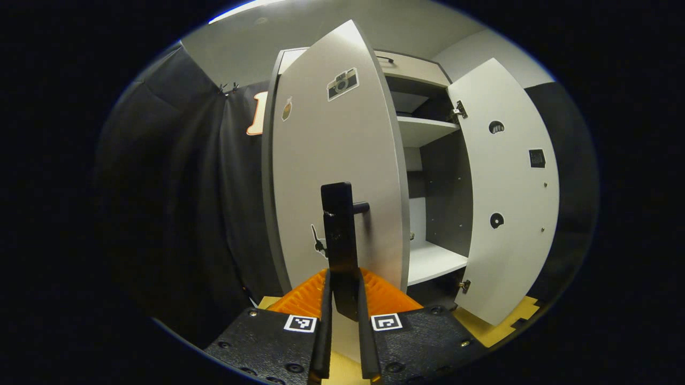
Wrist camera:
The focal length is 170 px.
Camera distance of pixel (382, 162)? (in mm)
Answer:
126 mm
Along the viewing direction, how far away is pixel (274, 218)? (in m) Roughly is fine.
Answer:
0.29 m
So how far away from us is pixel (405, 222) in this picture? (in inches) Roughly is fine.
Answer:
5 in
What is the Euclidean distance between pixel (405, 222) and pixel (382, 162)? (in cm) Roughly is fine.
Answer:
5 cm
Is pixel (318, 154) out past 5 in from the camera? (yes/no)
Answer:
Yes
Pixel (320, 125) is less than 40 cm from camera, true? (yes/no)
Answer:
Yes
